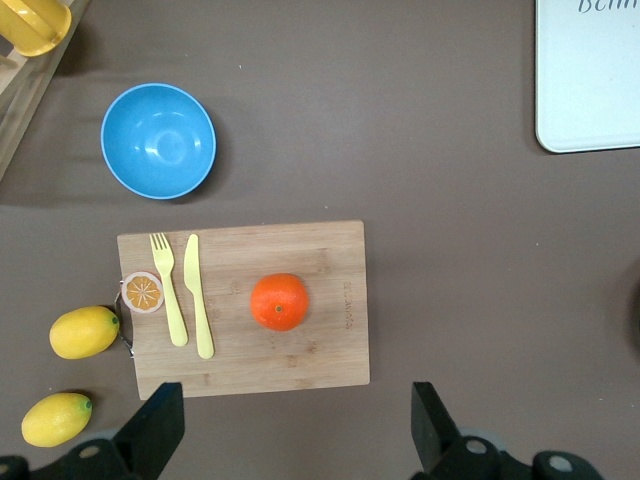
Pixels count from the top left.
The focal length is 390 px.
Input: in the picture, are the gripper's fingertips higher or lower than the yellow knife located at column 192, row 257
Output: Lower
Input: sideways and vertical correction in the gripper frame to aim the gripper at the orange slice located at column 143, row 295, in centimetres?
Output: Left by 23.3 centimeters, down by 3.8 centimeters
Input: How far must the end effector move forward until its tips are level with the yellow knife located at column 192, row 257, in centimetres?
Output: 35.7 centimeters
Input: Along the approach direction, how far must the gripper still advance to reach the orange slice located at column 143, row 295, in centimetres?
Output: 35.5 centimeters
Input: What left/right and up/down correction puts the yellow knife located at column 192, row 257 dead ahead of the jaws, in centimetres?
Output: Left by 16.6 centimeters, up by 1.3 centimeters
